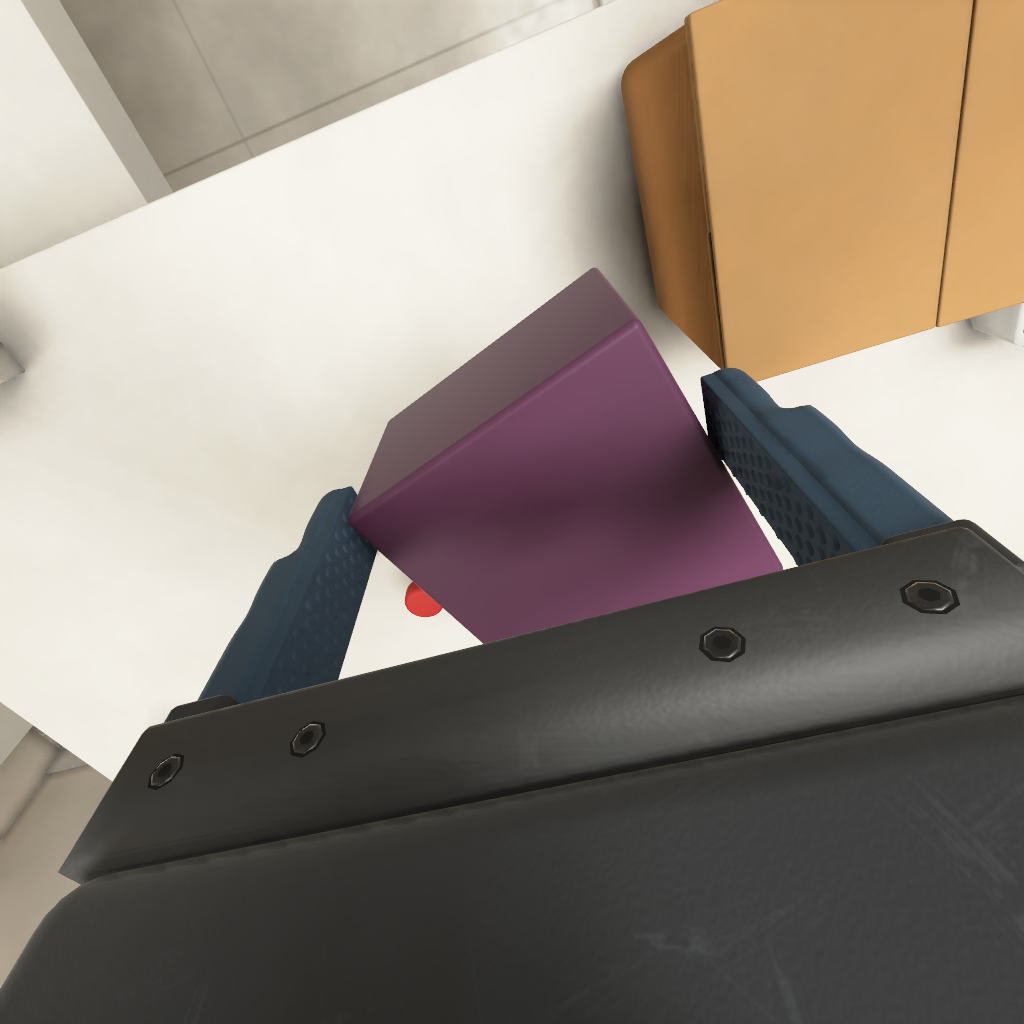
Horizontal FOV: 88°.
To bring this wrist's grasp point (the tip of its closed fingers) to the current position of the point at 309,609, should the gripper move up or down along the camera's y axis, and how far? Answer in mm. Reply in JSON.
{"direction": "down", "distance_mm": 35}

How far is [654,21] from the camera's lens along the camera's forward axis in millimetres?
261

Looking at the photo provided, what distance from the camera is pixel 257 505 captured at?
415mm

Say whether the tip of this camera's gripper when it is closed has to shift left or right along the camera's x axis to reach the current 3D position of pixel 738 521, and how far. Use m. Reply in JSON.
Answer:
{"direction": "right", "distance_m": 0.057}

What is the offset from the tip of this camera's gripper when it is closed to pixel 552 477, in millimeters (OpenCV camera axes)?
(6, 5, -16)

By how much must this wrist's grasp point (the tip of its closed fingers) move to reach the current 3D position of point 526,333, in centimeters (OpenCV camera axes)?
(0.0, -4.0, 0.8)

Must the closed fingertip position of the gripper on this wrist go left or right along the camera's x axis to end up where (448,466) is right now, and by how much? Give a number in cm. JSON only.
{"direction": "left", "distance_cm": 2.0}

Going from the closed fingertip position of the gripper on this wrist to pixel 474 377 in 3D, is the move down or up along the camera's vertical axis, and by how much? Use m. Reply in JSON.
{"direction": "up", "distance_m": 0.027}

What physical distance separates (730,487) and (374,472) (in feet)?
0.327

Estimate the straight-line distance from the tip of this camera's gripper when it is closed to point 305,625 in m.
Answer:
0.073

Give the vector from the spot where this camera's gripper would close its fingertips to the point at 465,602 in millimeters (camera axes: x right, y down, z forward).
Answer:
(-18, 41, 8)

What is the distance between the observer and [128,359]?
34.9 cm

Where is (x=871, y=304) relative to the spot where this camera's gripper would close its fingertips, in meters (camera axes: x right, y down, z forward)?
(0.142, -0.070, 0.064)

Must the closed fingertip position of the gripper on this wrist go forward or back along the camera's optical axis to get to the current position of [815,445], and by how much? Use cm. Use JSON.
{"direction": "back", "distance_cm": 5.3}

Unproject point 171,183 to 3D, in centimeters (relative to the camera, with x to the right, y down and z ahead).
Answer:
(-58.9, -56.8, 91.9)

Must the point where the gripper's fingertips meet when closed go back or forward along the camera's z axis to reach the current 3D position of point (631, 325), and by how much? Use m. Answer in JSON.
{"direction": "back", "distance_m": 0.037}

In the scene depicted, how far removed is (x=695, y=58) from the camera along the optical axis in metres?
0.172

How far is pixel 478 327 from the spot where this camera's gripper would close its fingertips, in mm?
219

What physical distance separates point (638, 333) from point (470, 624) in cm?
9.7

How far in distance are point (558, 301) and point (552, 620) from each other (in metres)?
0.098
